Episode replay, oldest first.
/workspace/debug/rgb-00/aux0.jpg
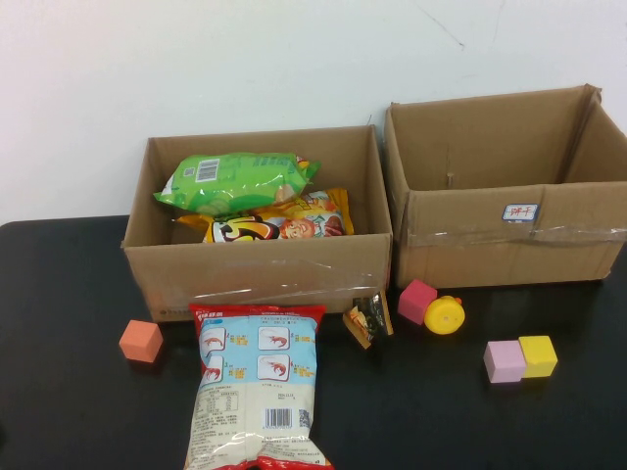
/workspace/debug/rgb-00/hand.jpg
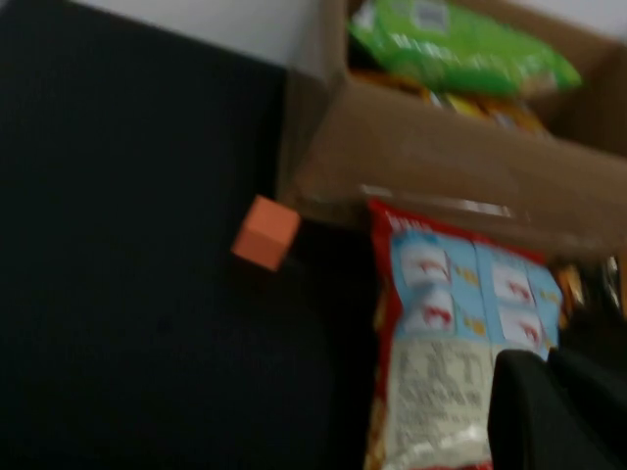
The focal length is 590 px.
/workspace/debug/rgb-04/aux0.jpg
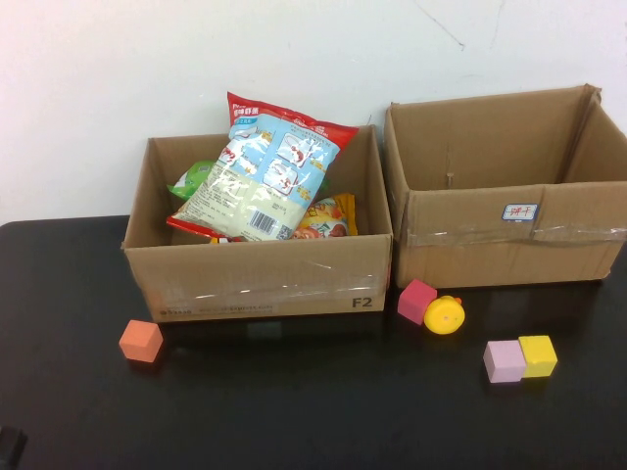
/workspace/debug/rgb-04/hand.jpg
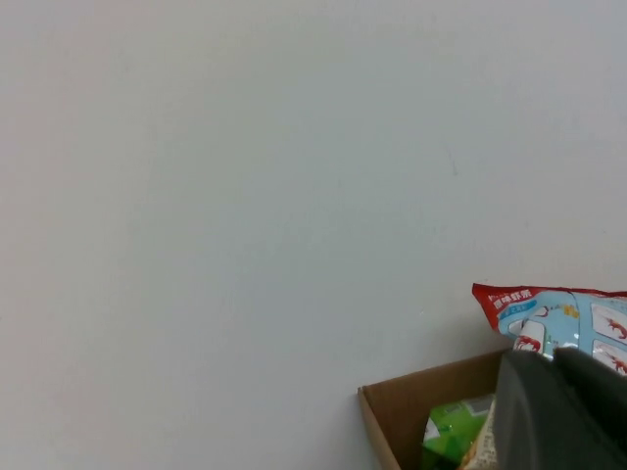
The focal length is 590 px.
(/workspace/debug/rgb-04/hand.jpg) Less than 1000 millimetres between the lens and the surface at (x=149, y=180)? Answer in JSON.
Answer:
{"value": true}
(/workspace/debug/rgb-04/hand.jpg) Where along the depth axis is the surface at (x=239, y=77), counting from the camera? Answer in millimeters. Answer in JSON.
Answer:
{"value_mm": 533}
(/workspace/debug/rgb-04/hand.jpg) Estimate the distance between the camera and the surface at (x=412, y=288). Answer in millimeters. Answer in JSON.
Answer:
{"value_mm": 586}
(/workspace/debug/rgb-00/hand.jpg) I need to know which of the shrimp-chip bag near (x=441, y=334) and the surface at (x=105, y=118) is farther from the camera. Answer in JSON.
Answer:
{"value": "surface at (x=105, y=118)"}
